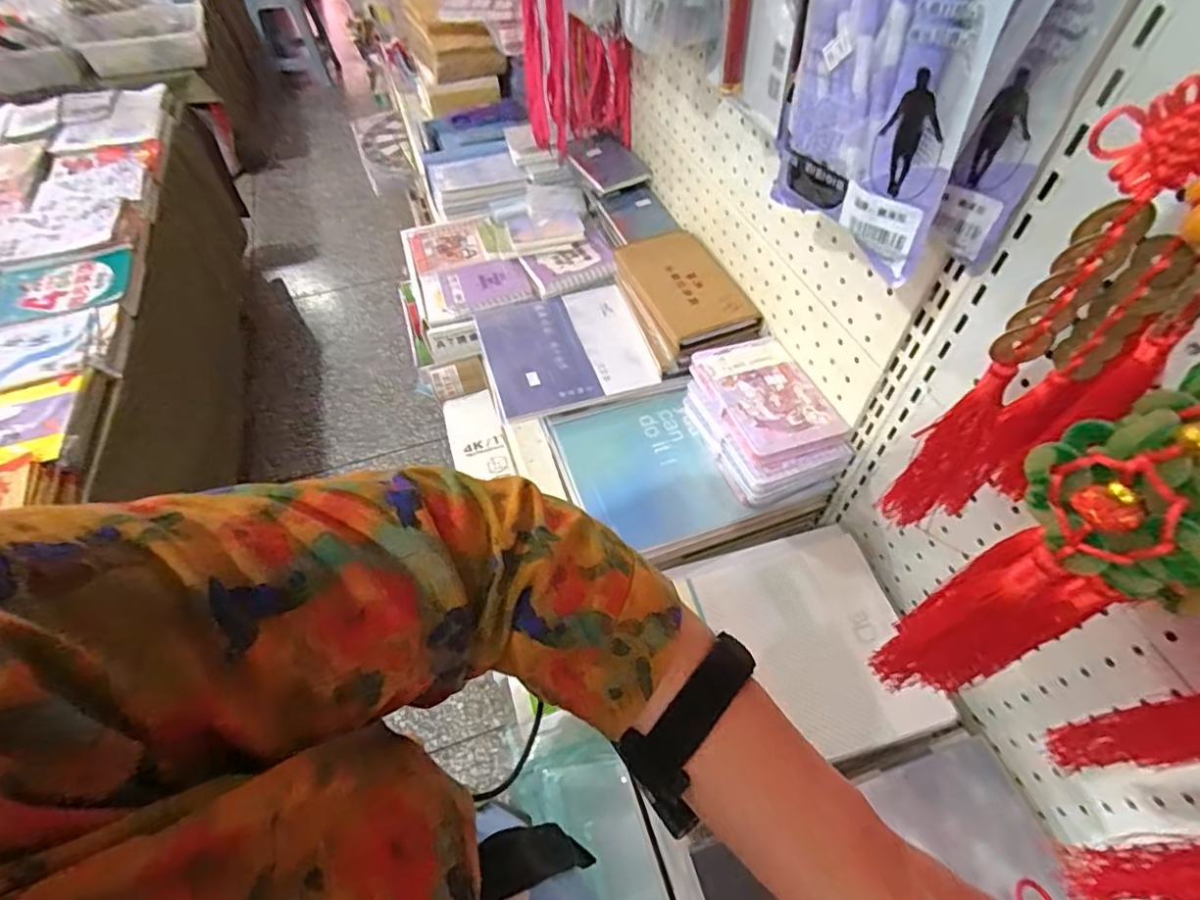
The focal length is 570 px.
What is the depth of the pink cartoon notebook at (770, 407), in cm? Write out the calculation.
Edge pixels: (692, 356), (850, 433)
Real size ≈ 17.5 cm
Size in the image = √((850 − 692)² + (433 − 356)²) = 176 px
Distance from the camera = focal length × real size / size in the image = 570 × 17.5 / 176 = 56.7 cm
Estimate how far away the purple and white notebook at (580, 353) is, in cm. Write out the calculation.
Edge pixels: (485, 370), (644, 334)
Real size ≈ 19.7 cm
Size in the image = √((644 − 485)² + (370 − 334)²) = 163 px
Distance from the camera = focal length × real size / size in the image = 570 × 19.7 / 163 = 68.9 cm
